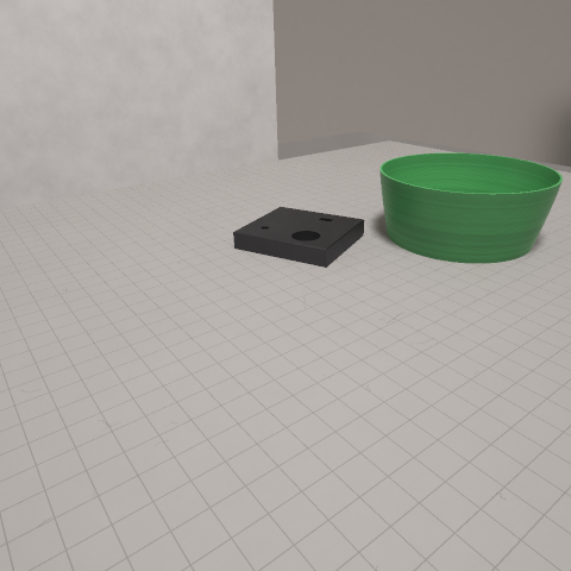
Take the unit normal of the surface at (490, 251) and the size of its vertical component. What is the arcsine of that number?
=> approx. 12 degrees
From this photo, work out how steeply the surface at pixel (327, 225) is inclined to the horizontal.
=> approx. 1 degree
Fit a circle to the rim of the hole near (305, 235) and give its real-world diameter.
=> approx. 1.9 centimeters
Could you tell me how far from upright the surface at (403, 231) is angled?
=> approx. 12 degrees
